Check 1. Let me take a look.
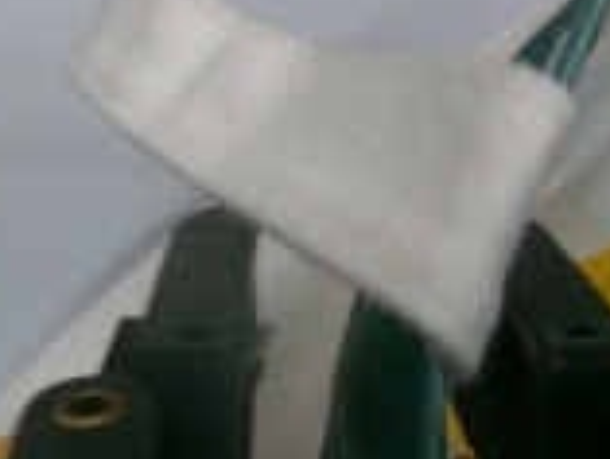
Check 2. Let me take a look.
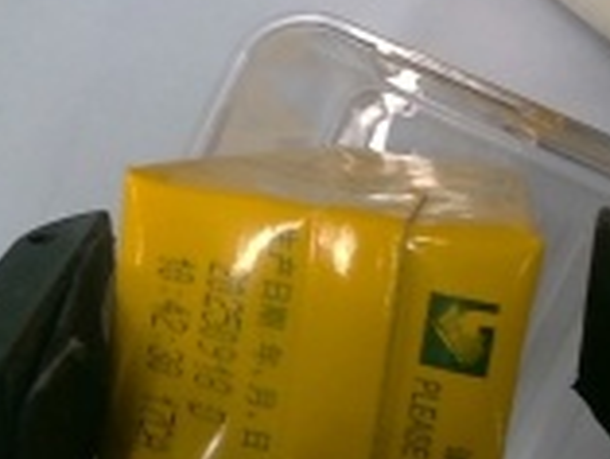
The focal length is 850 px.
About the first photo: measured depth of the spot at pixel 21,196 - 24.5 cm.
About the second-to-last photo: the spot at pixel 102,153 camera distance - 26.0 cm.
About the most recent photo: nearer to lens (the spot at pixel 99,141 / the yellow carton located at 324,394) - The yellow carton located at 324,394.
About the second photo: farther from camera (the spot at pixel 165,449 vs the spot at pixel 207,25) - The spot at pixel 207,25.
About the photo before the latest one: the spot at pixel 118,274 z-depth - 24.1 cm.
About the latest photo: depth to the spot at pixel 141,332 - 7.9 cm.
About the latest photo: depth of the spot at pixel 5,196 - 20.9 cm.
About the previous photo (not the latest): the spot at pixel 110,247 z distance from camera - 24.4 cm.
